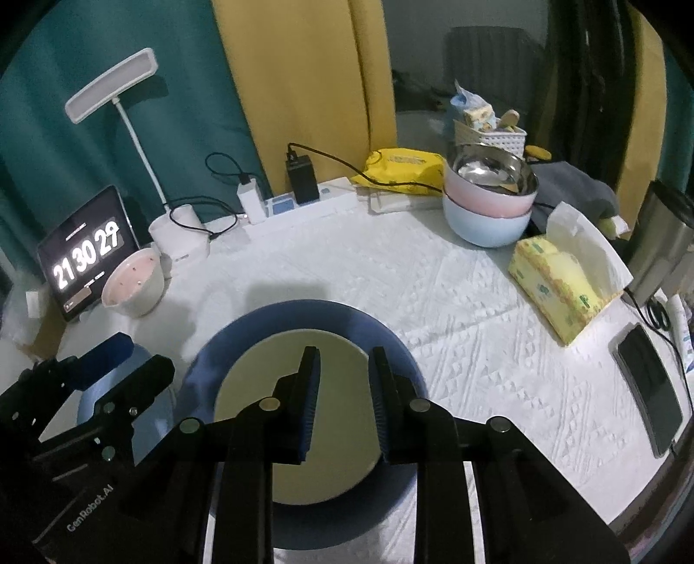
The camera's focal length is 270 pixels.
[request] Point to the steel bowl, then give the depth in centimeters. Format: JSON
[reply] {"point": [489, 168], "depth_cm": 27}
[request] Locate a yellow tissue pack with one point. Format: JSON
[reply] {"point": [560, 291]}
[request] How far is the spot at pixel (218, 372) away from the spot at pixel (129, 286), in centimeters? Round it. Format: JSON
[reply] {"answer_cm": 31}
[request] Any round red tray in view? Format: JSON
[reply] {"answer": false}
[request] is the spot at pixel (261, 344) nearer to camera compared to the tabletop located at (434, 278)
Format: JSON
[reply] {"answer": true}
[request] Camera distance of the spot at pixel (500, 394), in centimeters? Round it. Format: JSON
[reply] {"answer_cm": 19}
